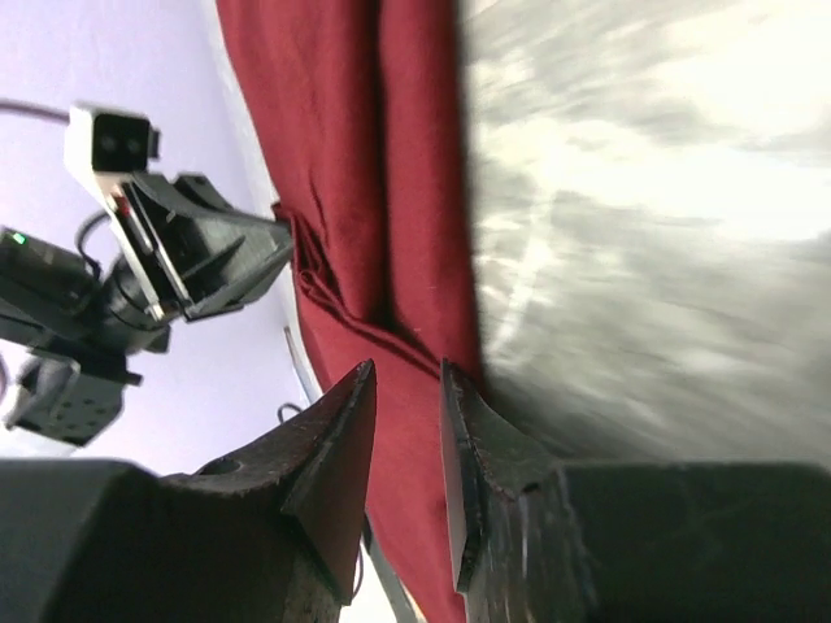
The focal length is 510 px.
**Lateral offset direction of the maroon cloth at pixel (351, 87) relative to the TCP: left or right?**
Left

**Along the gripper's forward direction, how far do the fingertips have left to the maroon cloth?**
48 millimeters

